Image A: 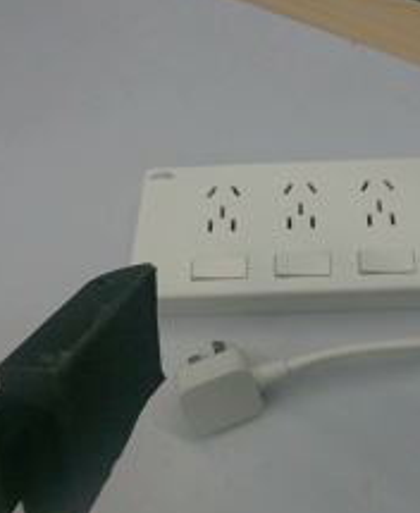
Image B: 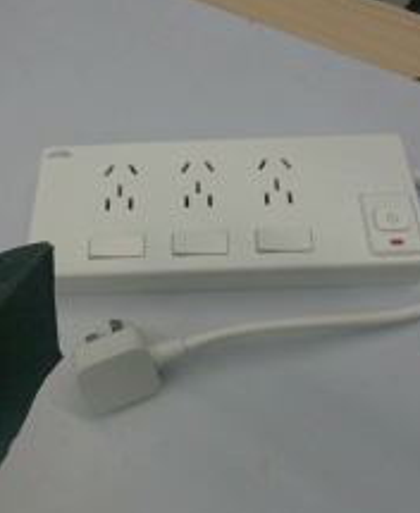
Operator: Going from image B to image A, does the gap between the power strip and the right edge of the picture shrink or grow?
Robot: shrink
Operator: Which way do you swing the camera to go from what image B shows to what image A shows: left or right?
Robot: left
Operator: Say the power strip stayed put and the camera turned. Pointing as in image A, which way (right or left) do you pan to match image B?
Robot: right
